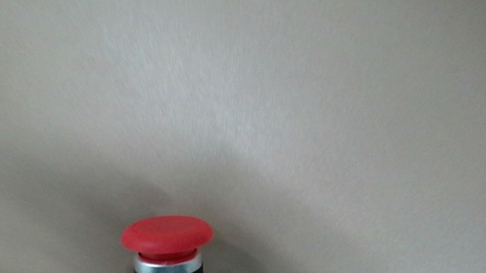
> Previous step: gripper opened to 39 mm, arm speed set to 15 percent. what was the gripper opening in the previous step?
39 mm
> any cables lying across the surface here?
No, I don't see any cables in view.
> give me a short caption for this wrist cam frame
Red mushroom-shaped cap against a plain surface
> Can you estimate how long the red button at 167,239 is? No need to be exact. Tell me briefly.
I'd say 4 cm.
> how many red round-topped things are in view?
Just one
